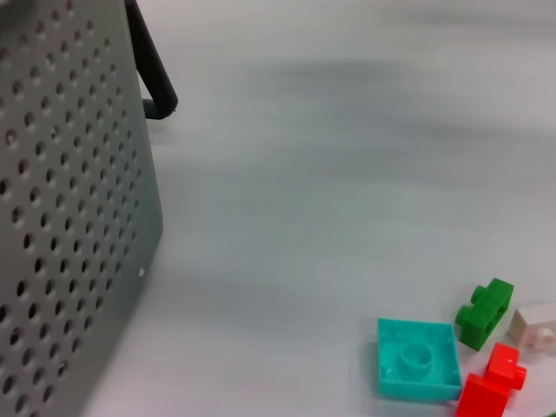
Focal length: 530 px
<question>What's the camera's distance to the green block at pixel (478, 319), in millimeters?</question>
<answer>About 227 millimeters.</answer>
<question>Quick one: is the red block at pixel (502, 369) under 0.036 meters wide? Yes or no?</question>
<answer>Yes.</answer>
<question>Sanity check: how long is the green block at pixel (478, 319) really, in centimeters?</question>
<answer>About 3.5 centimeters.</answer>
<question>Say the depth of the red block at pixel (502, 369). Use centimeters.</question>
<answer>About 20.6 centimeters.</answer>
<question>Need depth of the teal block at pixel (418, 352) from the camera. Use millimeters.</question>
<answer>About 221 millimeters.</answer>
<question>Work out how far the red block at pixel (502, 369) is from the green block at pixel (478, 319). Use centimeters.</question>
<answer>About 2.6 centimeters.</answer>
